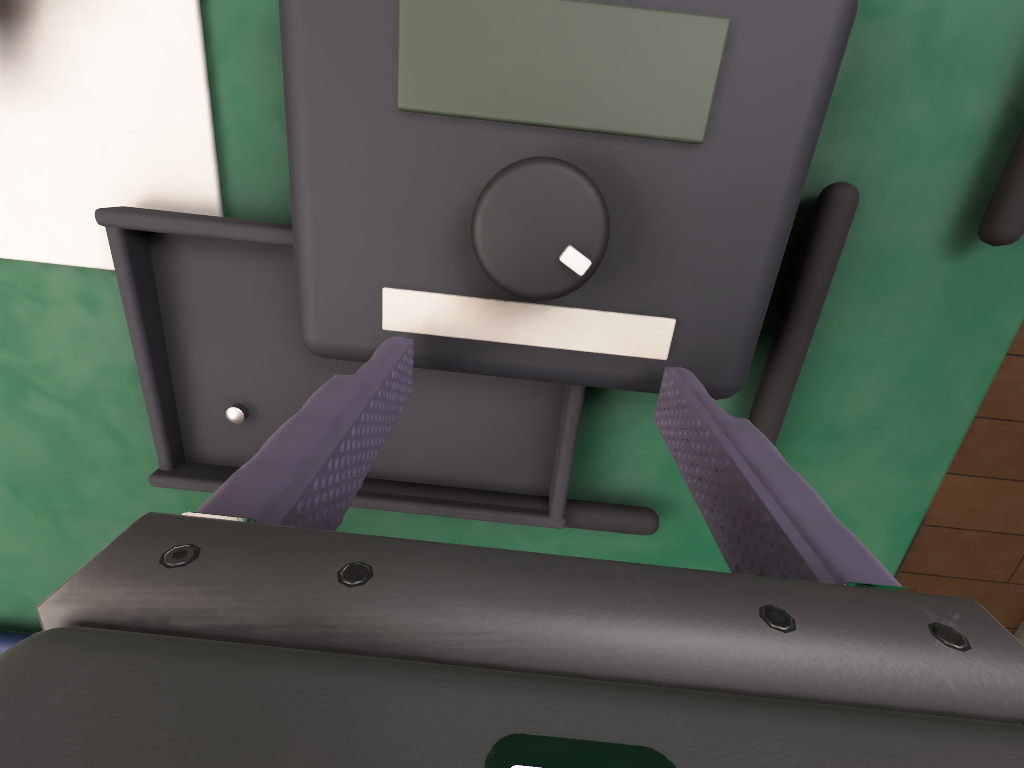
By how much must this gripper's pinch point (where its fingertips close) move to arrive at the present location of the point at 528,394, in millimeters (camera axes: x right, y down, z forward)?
(-1, 7, 62)

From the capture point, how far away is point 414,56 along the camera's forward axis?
0.568ft

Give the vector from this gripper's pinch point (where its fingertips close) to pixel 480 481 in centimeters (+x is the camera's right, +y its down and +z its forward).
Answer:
(-2.8, 5.8, 8.4)

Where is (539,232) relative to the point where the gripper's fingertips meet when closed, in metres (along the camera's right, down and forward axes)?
(-0.001, -0.049, -0.036)

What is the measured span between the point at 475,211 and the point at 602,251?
0.148ft

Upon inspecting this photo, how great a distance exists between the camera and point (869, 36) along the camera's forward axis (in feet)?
0.69

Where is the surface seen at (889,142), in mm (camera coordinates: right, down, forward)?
(167, -107, 225)

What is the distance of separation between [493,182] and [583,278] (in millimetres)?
44

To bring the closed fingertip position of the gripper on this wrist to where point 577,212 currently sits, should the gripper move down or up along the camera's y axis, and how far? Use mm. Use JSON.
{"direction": "up", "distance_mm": 55}

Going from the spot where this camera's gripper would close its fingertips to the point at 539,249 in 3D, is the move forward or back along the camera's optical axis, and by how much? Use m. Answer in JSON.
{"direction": "back", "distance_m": 0.034}

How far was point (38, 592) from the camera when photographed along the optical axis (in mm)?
345

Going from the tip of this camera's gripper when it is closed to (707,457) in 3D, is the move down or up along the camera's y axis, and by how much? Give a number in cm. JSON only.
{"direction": "down", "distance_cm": 2.4}

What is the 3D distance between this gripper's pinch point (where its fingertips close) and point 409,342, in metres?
0.05

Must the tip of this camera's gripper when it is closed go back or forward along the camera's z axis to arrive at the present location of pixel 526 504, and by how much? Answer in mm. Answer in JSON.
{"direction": "forward", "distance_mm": 76}

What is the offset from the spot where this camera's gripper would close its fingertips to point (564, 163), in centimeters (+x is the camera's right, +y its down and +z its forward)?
(0.7, -7.0, -4.3)

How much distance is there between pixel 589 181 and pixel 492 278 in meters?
0.04

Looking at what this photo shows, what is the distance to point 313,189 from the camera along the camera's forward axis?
193mm

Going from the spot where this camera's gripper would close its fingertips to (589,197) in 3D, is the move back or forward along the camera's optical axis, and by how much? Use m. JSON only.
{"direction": "back", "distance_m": 0.041}

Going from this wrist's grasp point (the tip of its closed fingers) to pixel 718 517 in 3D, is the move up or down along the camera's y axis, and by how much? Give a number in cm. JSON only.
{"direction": "down", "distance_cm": 3.8}

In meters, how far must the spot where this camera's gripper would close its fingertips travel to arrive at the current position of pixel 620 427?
0.10
